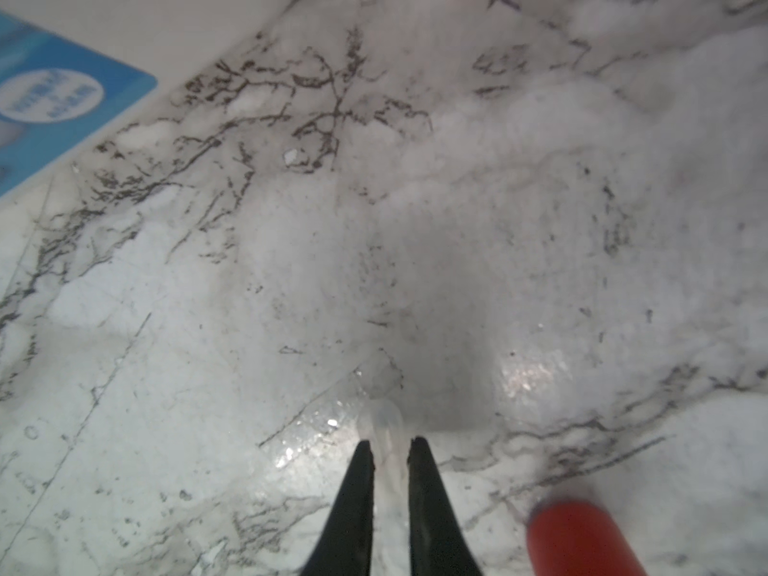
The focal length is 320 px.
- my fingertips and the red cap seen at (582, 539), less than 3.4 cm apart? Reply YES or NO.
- NO
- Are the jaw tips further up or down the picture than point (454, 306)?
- down
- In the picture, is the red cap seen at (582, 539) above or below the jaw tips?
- below
